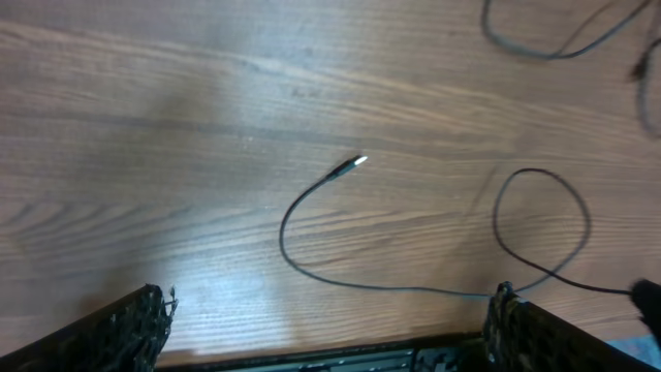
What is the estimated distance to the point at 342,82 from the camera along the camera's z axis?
37.5 centimetres

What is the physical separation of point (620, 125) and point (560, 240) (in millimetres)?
200

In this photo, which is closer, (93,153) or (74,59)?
(74,59)

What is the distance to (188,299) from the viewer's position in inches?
15.37

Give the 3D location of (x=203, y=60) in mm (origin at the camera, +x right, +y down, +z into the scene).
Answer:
(-126, -124, 330)

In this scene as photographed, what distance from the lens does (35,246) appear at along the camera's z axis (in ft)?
1.081

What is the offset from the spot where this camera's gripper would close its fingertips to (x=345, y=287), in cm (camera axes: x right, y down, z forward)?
(1.9, 10.2, 35.5)

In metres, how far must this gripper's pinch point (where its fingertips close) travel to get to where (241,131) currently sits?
0.295

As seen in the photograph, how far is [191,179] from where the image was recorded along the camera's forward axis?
1.168 ft

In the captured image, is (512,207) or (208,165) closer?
(208,165)

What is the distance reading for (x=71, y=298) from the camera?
35.2 cm

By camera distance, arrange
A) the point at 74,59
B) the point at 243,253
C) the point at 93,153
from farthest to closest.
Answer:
1. the point at 243,253
2. the point at 93,153
3. the point at 74,59

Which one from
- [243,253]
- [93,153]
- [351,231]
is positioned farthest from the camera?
[351,231]

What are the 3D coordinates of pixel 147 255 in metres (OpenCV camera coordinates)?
(-0.201, 0.075, 0.364)

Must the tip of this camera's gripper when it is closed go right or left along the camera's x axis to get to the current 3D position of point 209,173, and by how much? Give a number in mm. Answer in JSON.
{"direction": "left", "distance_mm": 130}

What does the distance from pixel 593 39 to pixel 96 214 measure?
657 millimetres

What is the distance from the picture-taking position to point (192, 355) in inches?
16.19

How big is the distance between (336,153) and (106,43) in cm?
24.7

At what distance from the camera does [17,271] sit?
0.330 meters

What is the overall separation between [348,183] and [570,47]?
0.360 meters

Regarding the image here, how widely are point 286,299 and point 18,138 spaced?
0.321 meters

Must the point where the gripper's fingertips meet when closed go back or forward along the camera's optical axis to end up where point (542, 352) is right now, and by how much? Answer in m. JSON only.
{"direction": "back", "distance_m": 0.021}

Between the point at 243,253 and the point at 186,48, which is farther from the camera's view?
the point at 243,253

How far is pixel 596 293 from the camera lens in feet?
2.006

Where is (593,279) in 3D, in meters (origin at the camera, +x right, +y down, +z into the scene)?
(0.471, 0.167, 0.598)

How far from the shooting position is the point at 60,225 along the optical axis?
33.1 centimetres

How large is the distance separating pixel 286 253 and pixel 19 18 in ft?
1.091
